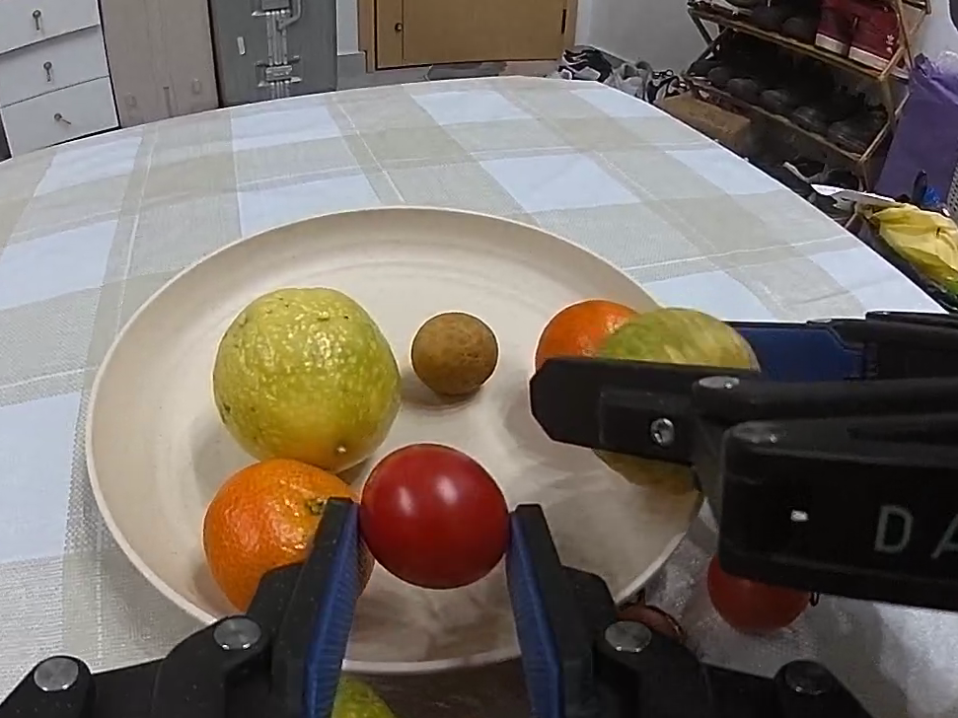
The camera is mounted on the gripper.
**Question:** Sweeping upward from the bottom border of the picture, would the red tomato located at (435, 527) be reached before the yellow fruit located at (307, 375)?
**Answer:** yes

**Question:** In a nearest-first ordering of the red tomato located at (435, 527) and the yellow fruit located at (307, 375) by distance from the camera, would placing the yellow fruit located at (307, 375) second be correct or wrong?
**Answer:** correct

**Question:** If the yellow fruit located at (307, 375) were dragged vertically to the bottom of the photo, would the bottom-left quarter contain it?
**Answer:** yes

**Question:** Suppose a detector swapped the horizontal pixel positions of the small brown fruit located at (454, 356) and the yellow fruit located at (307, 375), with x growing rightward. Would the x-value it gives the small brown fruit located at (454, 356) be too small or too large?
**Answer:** too small

